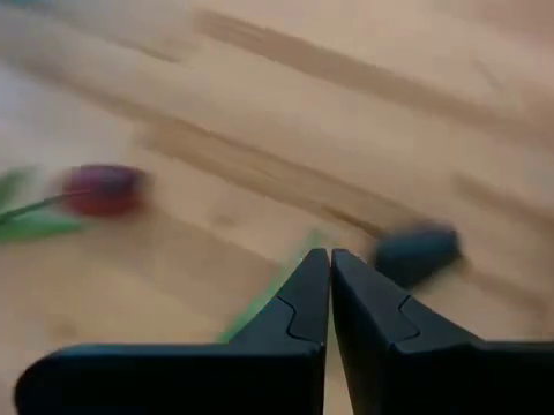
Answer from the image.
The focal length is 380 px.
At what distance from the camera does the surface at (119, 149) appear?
0.250 m.
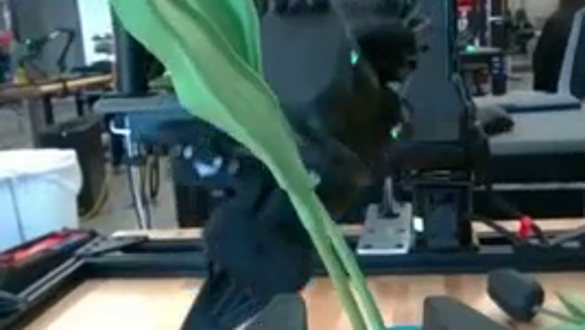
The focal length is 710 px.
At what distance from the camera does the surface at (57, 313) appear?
0.628 m.
